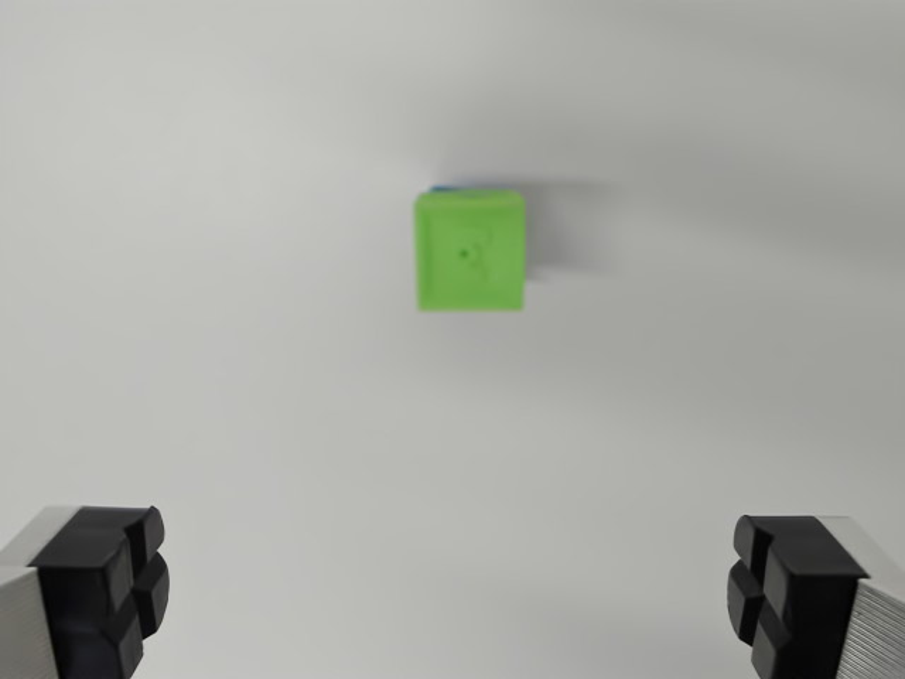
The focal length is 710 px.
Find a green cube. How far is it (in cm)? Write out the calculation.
Pixel: (470, 229)
Edge pixels: (416, 250), (525, 250)
Size in pixels = 525 - 416 = 109 px
True size ≈ 5.4 cm
Depth = focal length × true size / size in pixels = 710 × 5.4 / 109 = 35.2 cm
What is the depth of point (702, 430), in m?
0.49
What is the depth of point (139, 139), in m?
0.44
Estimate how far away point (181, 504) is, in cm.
51.7
